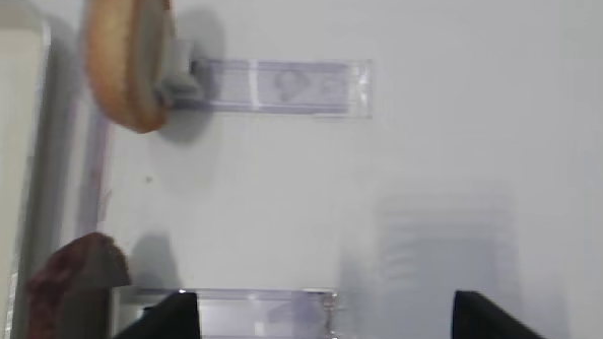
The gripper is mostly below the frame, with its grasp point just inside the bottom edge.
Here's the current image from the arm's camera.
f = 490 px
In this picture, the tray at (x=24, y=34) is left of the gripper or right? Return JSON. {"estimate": "left"}
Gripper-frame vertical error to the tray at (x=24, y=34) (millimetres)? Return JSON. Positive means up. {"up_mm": 62}
